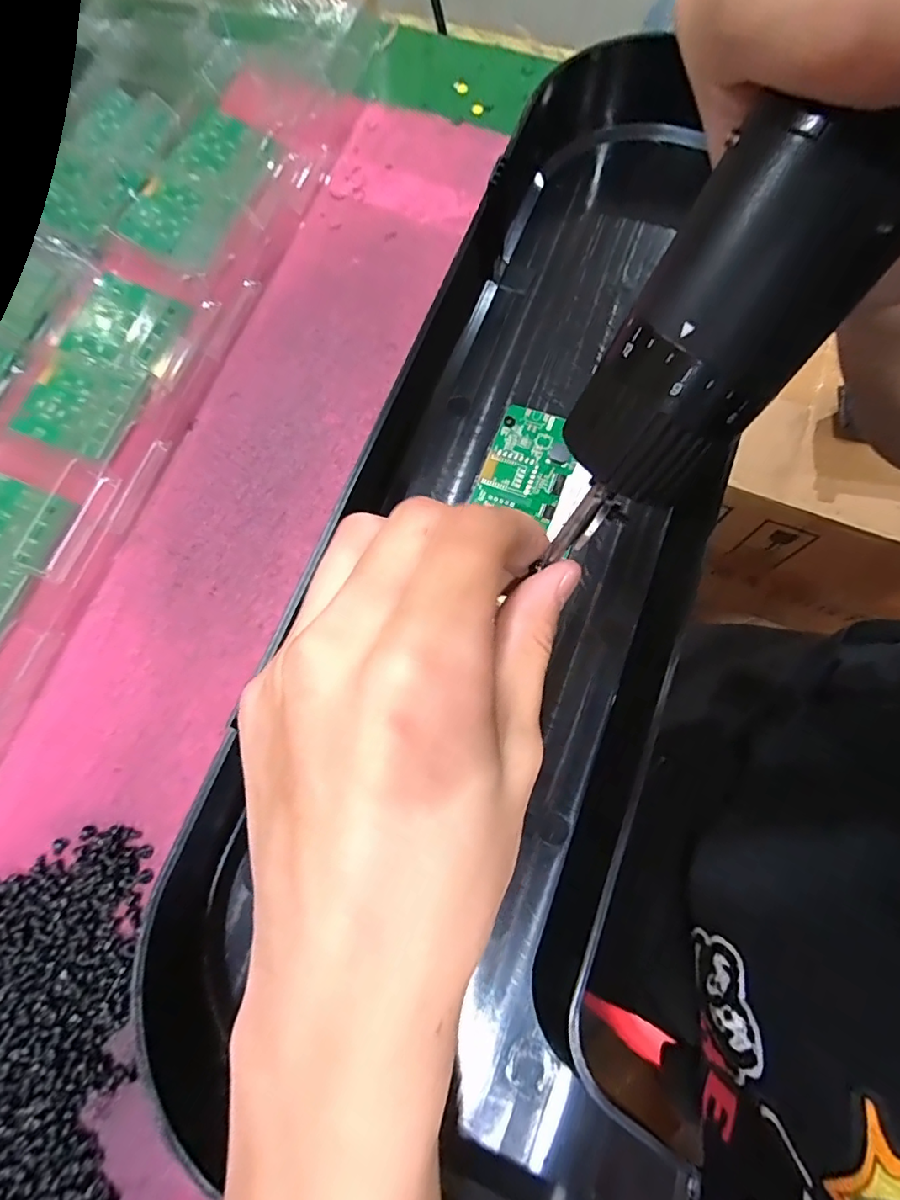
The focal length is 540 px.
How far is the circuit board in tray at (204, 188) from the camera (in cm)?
29.2
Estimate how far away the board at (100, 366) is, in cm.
26.4
